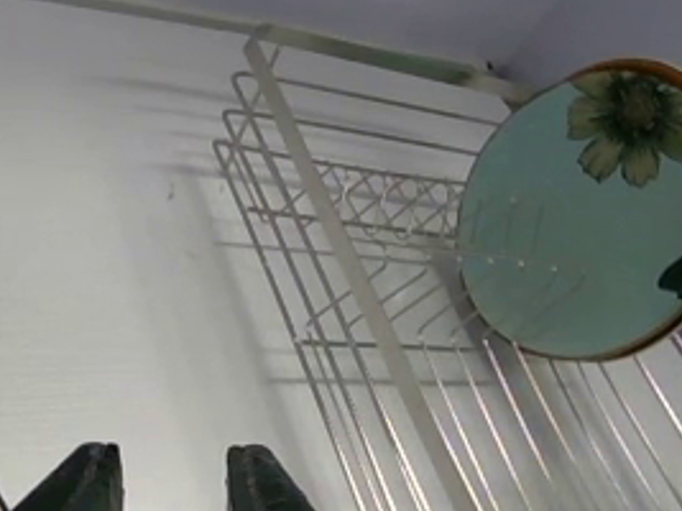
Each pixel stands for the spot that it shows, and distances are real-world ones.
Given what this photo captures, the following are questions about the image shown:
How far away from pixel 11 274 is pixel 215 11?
1.311 ft

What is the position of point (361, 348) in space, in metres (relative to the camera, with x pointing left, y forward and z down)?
(-0.012, 0.655, 0.061)

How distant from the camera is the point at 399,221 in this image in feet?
2.563

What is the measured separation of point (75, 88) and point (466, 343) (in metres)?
0.324

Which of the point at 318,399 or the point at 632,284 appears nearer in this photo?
the point at 318,399

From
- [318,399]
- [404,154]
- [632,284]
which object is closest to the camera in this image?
[318,399]

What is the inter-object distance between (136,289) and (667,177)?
0.340 metres

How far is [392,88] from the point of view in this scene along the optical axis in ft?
3.022

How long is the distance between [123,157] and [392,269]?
210mm

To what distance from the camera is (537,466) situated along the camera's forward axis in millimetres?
675

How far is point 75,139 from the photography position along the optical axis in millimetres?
638

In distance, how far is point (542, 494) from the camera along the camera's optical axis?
25.90 inches

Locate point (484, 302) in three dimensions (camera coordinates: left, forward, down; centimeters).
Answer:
(-10.0, 73.2, 3.5)

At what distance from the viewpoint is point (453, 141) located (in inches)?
36.10

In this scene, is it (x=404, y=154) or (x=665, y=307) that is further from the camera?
(x=404, y=154)

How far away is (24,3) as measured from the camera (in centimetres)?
70.7

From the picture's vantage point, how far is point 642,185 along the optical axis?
26.66 inches

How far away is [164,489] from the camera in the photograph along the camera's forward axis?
492mm

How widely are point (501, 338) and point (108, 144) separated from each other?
30.7cm

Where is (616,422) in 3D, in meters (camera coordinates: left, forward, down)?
(-0.203, 0.764, 0.125)

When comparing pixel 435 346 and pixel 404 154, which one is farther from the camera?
pixel 404 154

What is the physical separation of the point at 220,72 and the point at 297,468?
1.170 feet

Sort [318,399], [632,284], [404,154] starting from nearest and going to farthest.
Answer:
[318,399]
[632,284]
[404,154]
